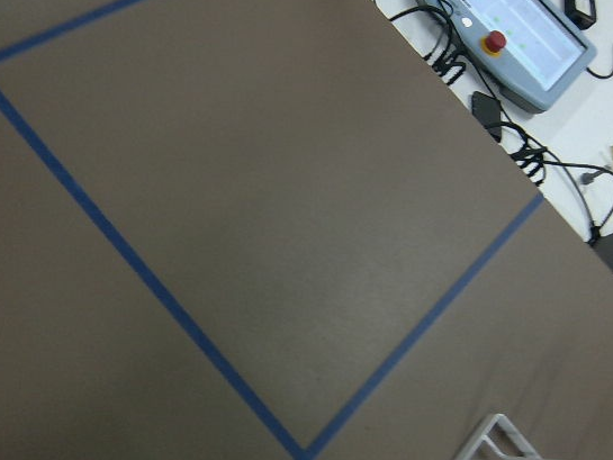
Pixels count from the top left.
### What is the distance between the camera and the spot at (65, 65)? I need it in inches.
17.0 in

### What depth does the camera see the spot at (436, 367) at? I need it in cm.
45.9 cm

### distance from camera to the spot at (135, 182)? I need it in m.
0.417 m

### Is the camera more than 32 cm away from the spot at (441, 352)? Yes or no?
yes

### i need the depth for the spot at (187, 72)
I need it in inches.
18.6 in

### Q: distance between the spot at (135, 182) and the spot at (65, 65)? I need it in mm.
118 mm

